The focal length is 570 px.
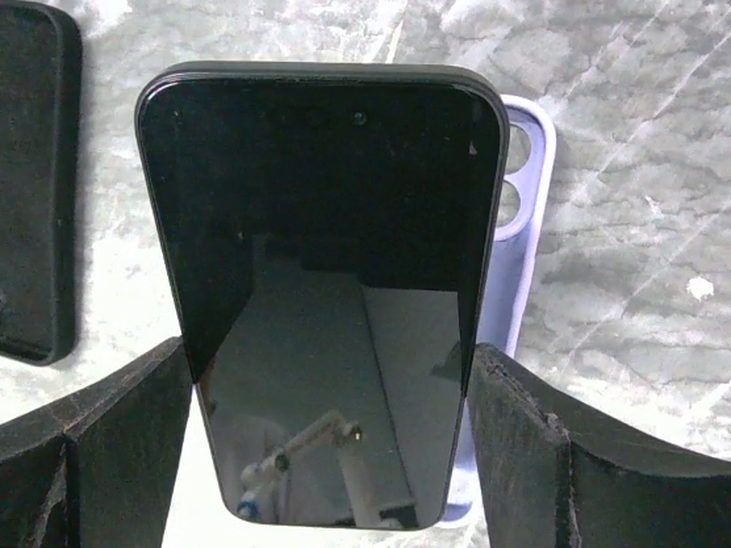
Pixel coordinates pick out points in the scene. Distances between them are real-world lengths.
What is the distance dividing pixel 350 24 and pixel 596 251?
0.366ft

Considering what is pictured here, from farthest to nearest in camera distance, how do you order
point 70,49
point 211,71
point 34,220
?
point 34,220, point 70,49, point 211,71

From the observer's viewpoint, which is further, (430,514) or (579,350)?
(579,350)

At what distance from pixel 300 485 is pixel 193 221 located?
8.3 centimetres

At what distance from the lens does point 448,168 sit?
0.369ft

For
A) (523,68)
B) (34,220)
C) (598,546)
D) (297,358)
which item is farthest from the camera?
(34,220)

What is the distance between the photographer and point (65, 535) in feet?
0.262

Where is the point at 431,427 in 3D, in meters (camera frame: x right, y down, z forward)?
(0.017, 0.040, 0.149)

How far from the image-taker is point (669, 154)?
17.4 centimetres

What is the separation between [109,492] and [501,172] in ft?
0.301

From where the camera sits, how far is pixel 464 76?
0.348ft

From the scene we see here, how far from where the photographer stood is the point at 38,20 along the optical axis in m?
0.223

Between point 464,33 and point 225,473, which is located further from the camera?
point 464,33

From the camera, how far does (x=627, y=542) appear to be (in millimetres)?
62

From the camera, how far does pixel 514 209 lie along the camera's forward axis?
0.190 metres

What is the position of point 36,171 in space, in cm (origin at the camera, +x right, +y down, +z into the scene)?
(-14.0, -4.3, 23.9)

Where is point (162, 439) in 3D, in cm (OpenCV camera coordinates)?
(-4.4, 3.5, 12.1)

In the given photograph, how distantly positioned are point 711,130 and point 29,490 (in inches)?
7.47

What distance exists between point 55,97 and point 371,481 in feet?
0.618

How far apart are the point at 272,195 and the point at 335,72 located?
0.027m

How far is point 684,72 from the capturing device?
0.170 meters

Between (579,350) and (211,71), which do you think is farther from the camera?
(579,350)

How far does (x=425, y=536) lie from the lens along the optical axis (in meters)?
0.222
